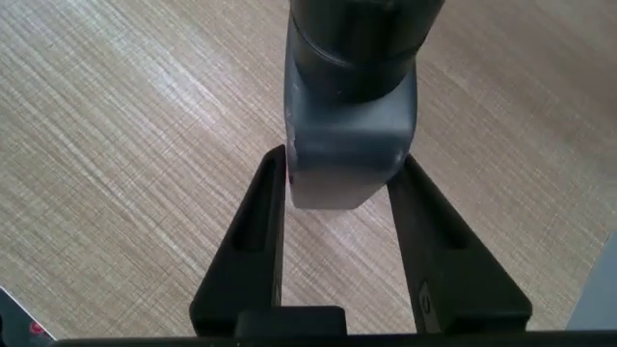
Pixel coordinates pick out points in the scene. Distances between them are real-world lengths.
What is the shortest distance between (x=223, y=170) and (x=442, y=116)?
0.140 m

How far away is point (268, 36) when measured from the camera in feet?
0.639

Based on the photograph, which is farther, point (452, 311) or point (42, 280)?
point (42, 280)

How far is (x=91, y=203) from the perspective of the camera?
0.160 metres

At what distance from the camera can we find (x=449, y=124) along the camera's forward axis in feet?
0.654

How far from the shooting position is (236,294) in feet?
0.224

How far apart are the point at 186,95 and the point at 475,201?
185 millimetres

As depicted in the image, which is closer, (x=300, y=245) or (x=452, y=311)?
(x=452, y=311)

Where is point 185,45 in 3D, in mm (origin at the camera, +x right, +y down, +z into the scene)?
(-72, -75, 186)

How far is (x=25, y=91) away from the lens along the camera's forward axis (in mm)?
164

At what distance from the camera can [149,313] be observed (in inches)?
6.07

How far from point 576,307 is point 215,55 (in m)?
0.267

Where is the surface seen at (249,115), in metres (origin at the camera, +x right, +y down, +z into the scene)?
(-0.033, -0.034, 0.184)

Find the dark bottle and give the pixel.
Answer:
[352,106]

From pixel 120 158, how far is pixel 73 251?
0.050 metres

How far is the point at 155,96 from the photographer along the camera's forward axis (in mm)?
177

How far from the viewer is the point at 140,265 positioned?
15.8cm
